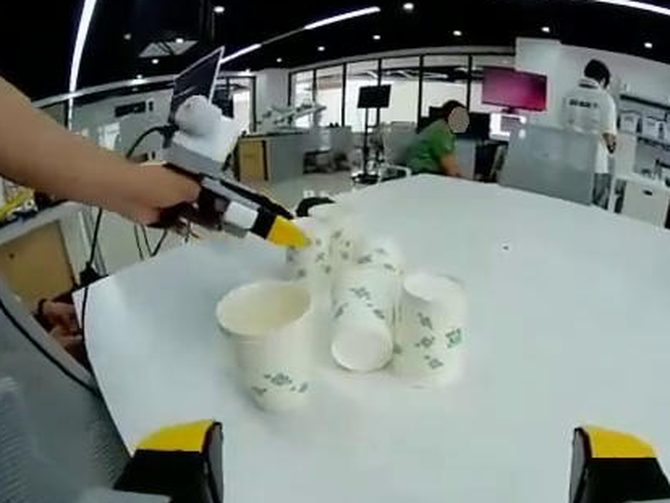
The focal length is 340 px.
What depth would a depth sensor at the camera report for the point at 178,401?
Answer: Approximately 26.7 cm.
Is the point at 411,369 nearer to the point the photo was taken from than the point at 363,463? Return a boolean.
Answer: False
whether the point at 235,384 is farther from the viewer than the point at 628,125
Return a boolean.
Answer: False
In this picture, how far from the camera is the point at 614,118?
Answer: Approximately 156.7 cm.
